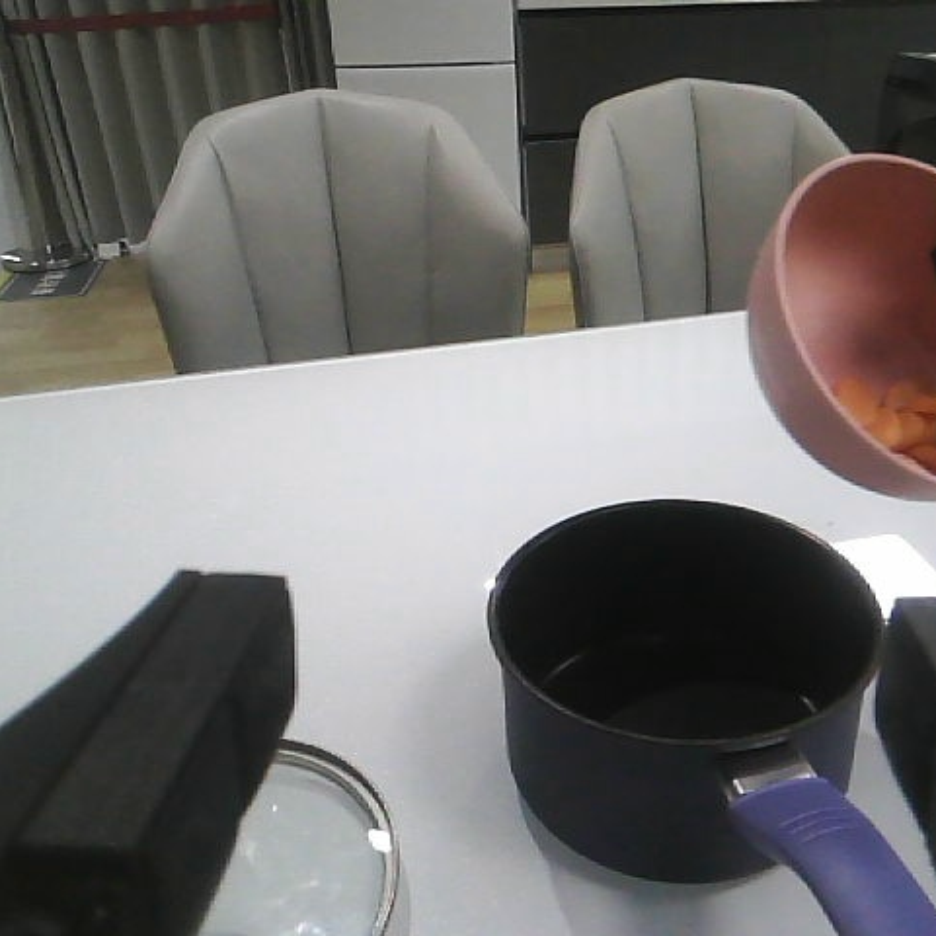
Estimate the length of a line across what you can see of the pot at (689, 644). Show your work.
True span ≈ 15.4 cm
Edges: (514, 777), (861, 702)
Span in the image = √((861 - 514)² + (777 - 702)²) = 355 px
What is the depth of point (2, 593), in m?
0.58
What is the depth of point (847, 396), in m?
0.36
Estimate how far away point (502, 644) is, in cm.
39.3
